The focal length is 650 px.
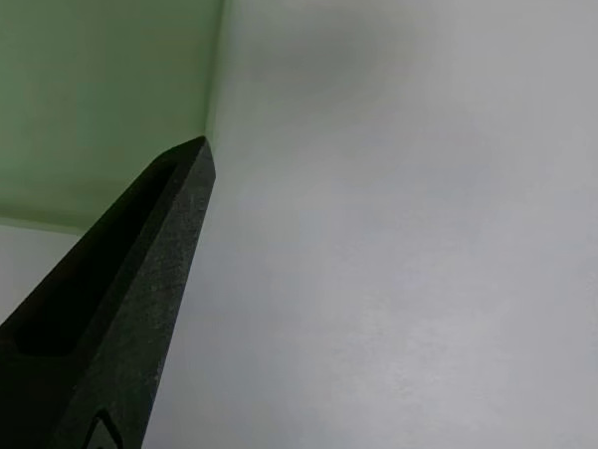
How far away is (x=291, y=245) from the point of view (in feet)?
0.942

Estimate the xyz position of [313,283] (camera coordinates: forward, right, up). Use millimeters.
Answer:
(289, 7, -26)

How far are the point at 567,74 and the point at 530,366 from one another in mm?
138

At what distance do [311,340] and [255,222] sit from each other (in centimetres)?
5.8

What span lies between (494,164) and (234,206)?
11.7 centimetres

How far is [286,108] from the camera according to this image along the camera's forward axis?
0.282 meters

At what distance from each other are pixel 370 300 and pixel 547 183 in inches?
3.84

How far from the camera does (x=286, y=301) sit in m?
0.290

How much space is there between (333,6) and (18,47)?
0.130 m

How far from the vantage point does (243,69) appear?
0.280 meters

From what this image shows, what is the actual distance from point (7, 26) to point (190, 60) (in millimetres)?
73

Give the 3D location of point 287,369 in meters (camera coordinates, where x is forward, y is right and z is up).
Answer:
(0.292, -0.004, -0.064)

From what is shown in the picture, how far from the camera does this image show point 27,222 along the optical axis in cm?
28.5

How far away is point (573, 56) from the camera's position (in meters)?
0.280

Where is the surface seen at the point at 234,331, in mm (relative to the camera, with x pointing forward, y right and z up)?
(291, -27, -46)

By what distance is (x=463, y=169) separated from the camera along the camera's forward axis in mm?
284

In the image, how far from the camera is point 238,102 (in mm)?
282

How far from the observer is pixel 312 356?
292 millimetres
